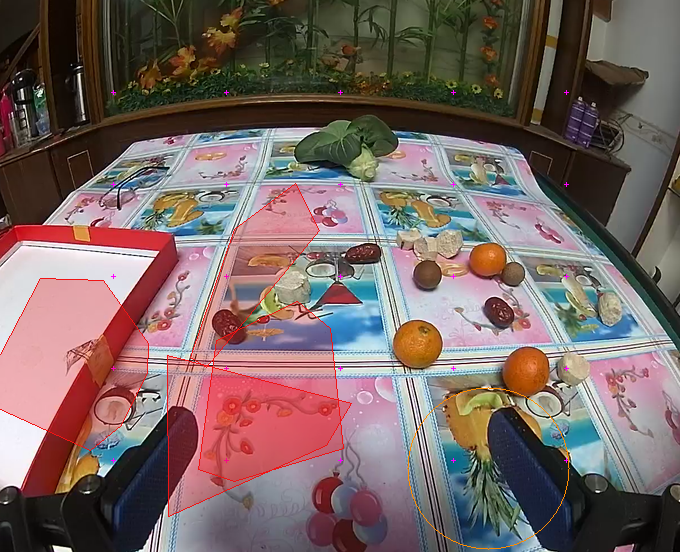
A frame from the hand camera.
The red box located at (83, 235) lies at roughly twenty-nine centimetres from the camera.
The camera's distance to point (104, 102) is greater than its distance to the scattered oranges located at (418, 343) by eighty-eight centimetres.
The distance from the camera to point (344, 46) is one hundred fourteen centimetres.
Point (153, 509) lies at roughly six centimetres from the camera.
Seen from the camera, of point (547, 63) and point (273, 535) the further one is point (547, 63).
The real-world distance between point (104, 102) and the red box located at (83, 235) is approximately one hundred twenty-nine centimetres.
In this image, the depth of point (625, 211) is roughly one hundred twenty-seven centimetres.
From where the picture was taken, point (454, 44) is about one hundred fourteen centimetres away.
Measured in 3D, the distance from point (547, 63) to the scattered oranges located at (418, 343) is one hundred seventy centimetres.
